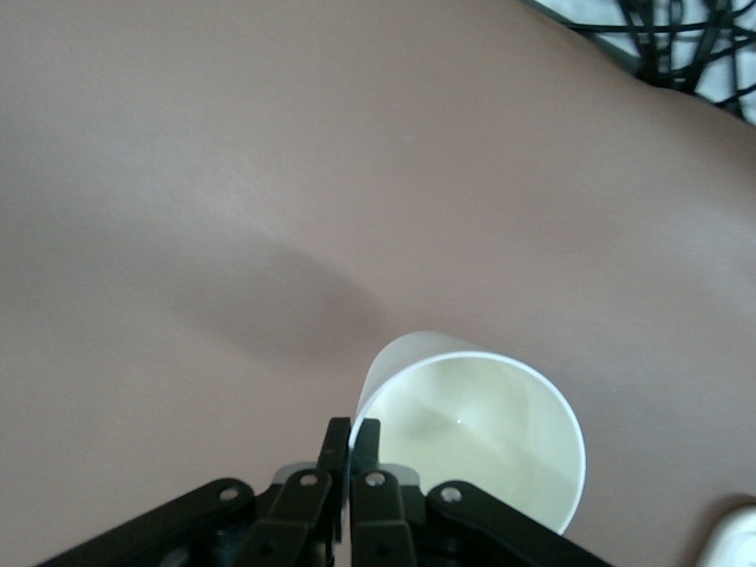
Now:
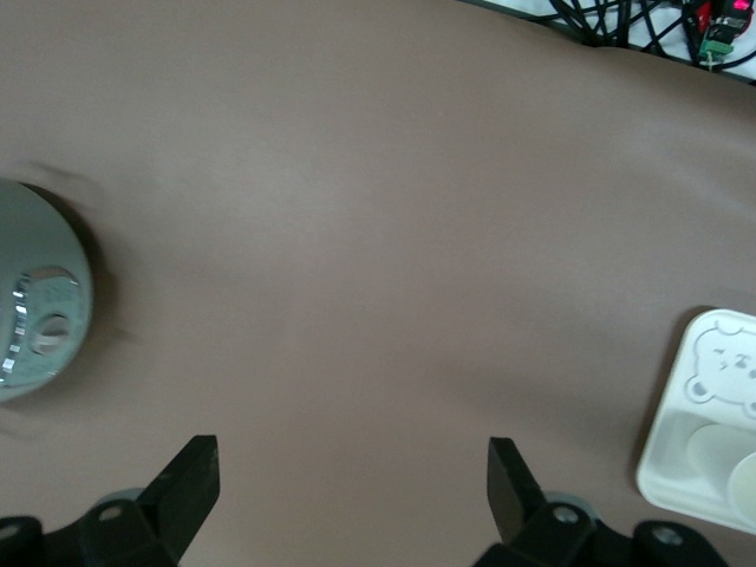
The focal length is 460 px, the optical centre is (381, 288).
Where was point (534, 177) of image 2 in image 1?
[537, 262]
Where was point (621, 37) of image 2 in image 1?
[690, 79]
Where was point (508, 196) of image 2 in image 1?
[495, 284]
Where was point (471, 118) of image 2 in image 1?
[458, 155]
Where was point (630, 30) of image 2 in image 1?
[703, 72]
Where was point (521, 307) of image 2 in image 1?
hidden
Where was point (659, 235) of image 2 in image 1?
[702, 378]
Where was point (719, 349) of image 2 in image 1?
out of view
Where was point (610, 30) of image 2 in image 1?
[676, 66]
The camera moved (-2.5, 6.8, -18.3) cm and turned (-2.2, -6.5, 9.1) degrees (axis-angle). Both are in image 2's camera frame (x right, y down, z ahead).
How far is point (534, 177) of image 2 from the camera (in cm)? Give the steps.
In image 1: (537, 262)
Lens distortion: small
Corrected for the turn = (537, 262) rotated by (2.2, 6.5, -9.1) degrees = (590, 213)
Shift in x = 590 − 534 = 56 px
Pixels from centre = 590 − 381 = 209 px
Depth = (focal length × move right − pixels from centre × move ahead) ÷ shift = (460 × (-2.5) − 209 × (-18.3)) ÷ 56 = (-1150 − (-3824.7)) ÷ 56 = 2674.7 ÷ 56 = 47.8 cm
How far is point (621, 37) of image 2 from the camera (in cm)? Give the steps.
In image 1: (690, 79)
Lens distortion: small
Corrected for the turn = (690, 79) rotated by (2.2, 6.5, -9.1) degrees = (736, -18)
Shift in x = 736 − 621 = 115 px
Pixels from centre = 736 − 381 = 355 px
Depth = (focal length × move right − pixels from centre × move ahead) ÷ shift = (460 × (-2.5) − 355 × (-18.3)) ÷ 115 = (-1150 − (-6496.5)) ÷ 115 = 5346.5 ÷ 115 = 46.5 cm
